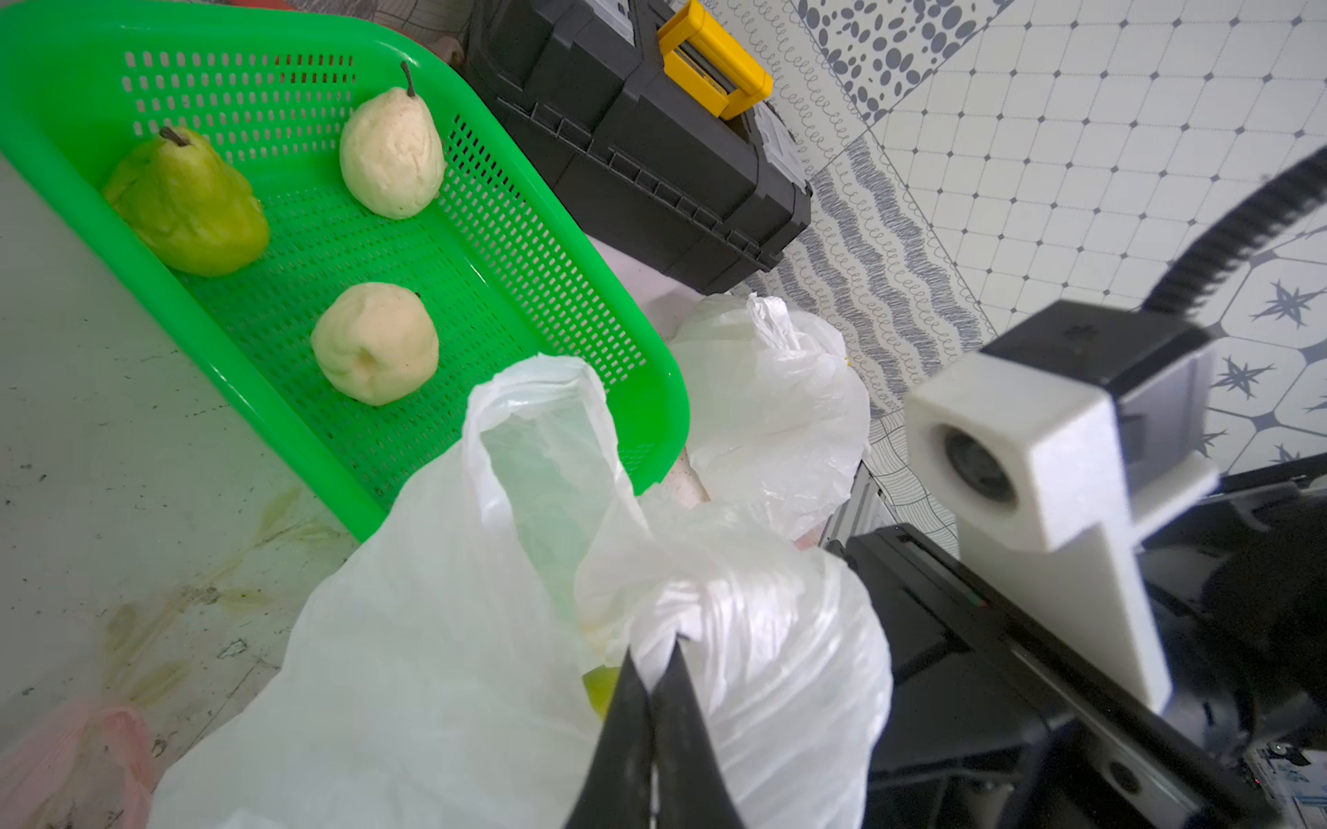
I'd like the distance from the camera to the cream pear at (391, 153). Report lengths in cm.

About 33.8 centimeters

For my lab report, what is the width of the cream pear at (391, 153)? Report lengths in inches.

About 2.9 inches

